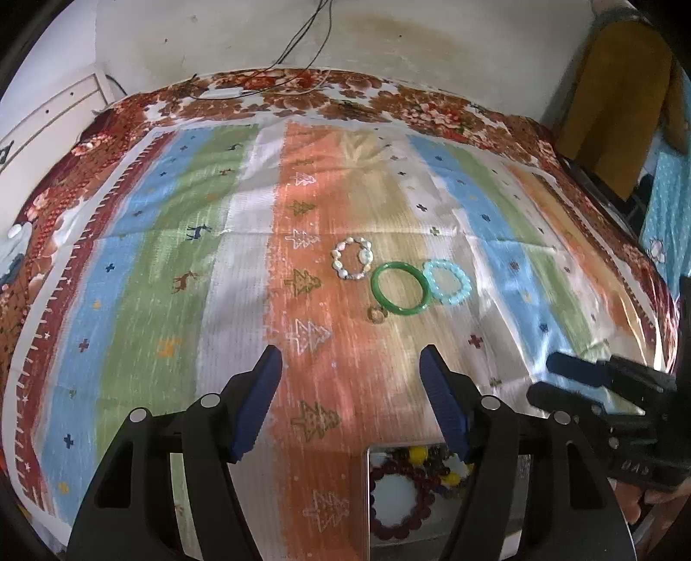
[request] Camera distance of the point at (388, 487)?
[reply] 173 mm.
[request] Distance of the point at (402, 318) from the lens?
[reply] 286 mm.
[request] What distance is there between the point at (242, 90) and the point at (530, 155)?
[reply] 1097 mm.
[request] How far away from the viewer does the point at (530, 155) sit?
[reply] 794 mm.
